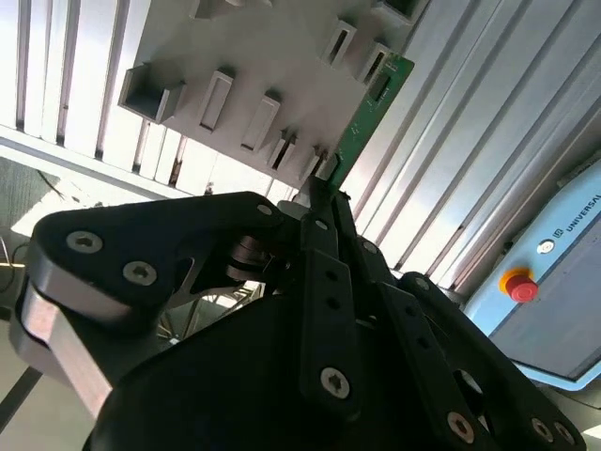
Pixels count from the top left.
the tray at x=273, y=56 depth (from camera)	33.0 centimeters
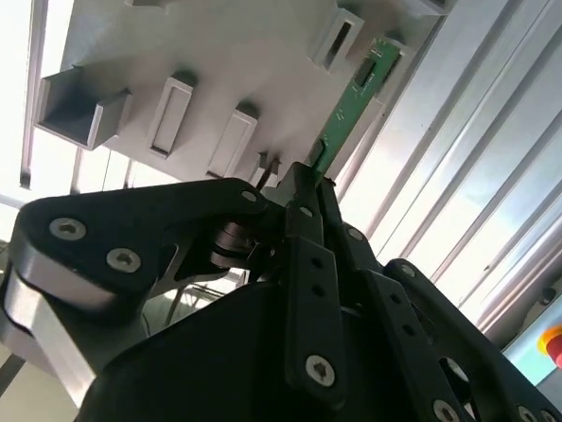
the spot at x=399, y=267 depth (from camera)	12.2 centimeters
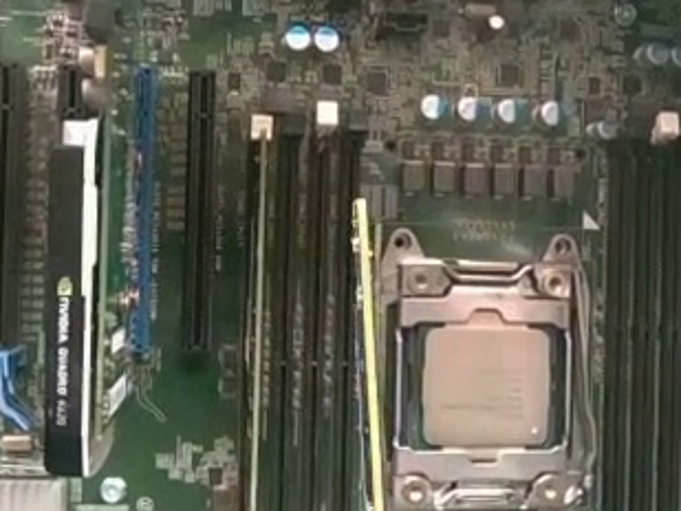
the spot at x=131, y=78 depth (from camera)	24.4 centimeters
